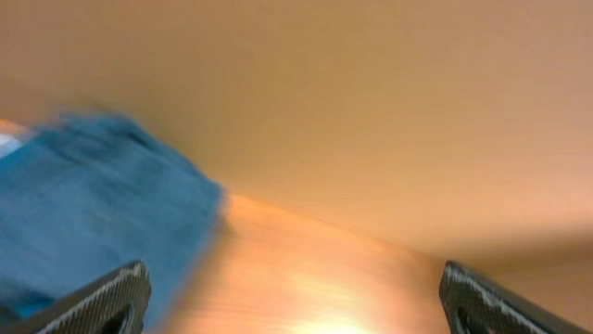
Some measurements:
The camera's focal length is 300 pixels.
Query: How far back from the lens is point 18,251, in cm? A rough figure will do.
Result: Point 18,251 sits 33 centimeters from the camera.
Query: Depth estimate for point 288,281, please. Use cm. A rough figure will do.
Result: Looking through the camera, point 288,281 is about 61 centimeters away.
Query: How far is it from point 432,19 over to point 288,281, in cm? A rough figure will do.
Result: The distance of point 432,19 from point 288,281 is about 51 centimeters.
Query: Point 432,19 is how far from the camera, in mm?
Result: Point 432,19 appears at a camera distance of 324 millimeters.
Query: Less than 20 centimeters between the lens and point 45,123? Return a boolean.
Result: false
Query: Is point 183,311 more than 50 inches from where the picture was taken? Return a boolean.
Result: false
